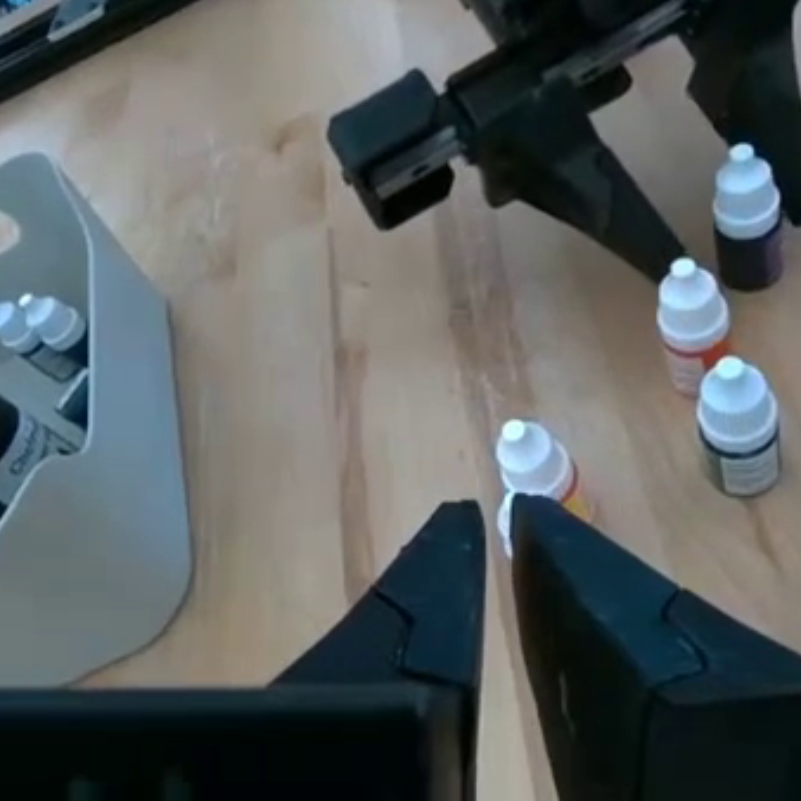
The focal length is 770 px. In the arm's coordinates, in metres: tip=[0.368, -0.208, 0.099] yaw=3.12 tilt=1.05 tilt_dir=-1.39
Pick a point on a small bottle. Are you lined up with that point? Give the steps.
Small bottle: at (534, 463)
Going straight down, the gripper lands at: (605, 717)
Offset right in the image ≈ -0.003 m
Offset up in the image ≈ 0.048 m
Image right, in the arm's axes = (cos(yaw), sin(yaw)) = (cos(3.12), sin(3.12)) = (-1.000, 0.022)
Image up, in the arm's axes = (-sin(yaw), cos(yaw)) = (-0.022, -1.000)
Move = offset right × image right + offset up × image up = -0.003 × (-1.000, 0.022) + 0.048 × (-0.022, -1.000) = (0.002, -0.048) m
Goal = tip + move = (0.368, -0.208) + (0.002, -0.048) = (0.370, -0.256) m
Distance to move = √(0.002² + (-0.048)²) = 0.048 m
Lined up (within 0.02 m)? 0.048 ≥ 0.02, so no
